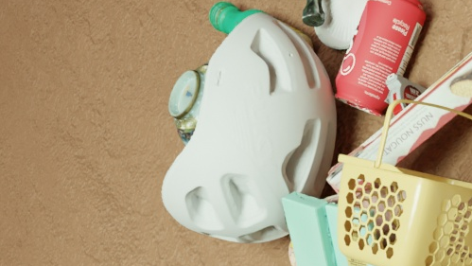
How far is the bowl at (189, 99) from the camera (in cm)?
124.2
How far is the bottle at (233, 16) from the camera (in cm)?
124.4
